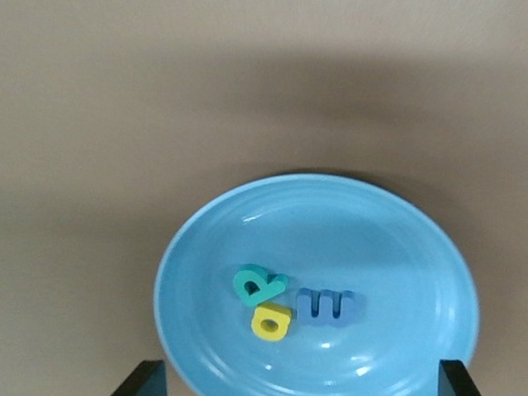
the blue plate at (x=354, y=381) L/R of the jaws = right
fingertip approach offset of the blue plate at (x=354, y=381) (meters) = 0.15
